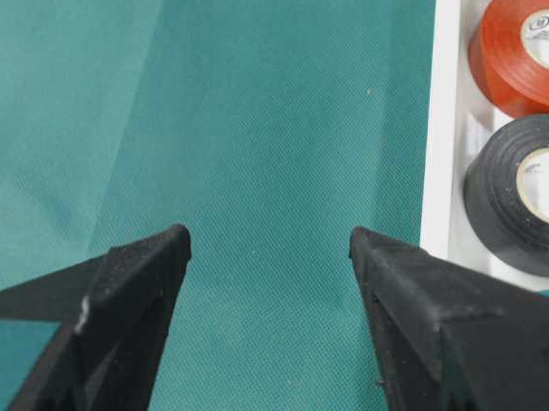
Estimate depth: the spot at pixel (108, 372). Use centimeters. 12cm
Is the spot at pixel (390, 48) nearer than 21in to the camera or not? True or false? true
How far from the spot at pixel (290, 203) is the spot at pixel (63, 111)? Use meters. 0.11m
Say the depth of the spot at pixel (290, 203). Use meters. 0.28m
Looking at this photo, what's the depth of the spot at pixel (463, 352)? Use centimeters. 9cm
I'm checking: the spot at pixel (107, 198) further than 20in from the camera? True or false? false
